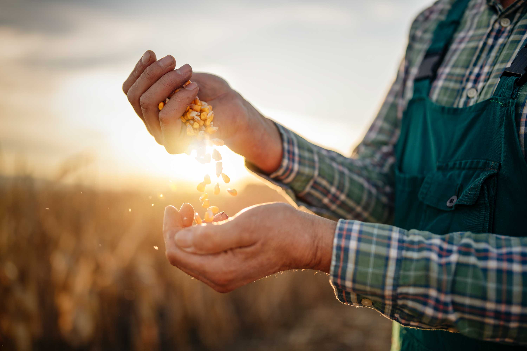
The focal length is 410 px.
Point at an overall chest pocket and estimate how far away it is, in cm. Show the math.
Position in the image: (459, 196)
Opposite edges: (420, 226), (499, 167)
Apparent span = √((499 - 420)² + (226 - 167)²) = 99 px
Physical span ≈ 11.4 cm
Depth = focal length × physical span / apparent span = 410 × 11.4 / 99 = 47.2 cm
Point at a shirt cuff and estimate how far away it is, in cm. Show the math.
Position in the image: (366, 264)
Opposite edges: (360, 221), (373, 308)
Apparent span = √((373 - 360)² + (308 - 221)²) = 88 px
Physical span ≈ 8.3 cm
Depth = focal length × physical span / apparent span = 410 × 8.3 / 88 = 38.7 cm
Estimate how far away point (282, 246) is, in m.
0.395
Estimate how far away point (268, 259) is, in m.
0.398
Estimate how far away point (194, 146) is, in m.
0.488
